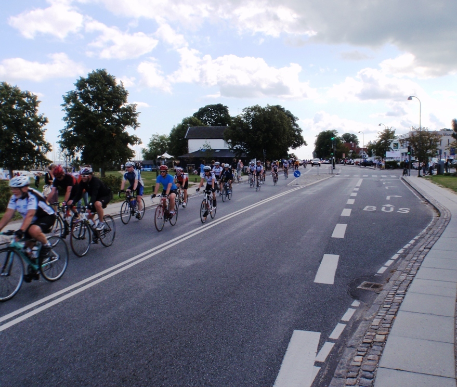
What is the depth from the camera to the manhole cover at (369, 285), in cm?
641.4
